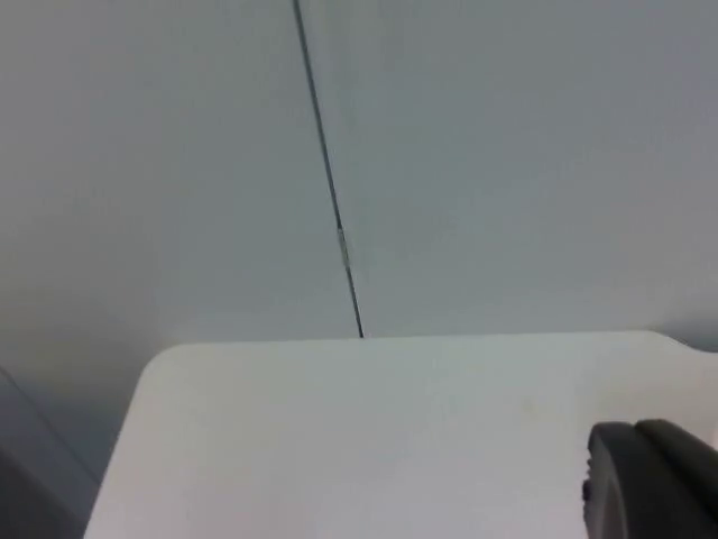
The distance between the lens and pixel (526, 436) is 23in.
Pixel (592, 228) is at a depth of 22in.
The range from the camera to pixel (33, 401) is 31in.
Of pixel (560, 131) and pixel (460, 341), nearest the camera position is pixel (560, 131).
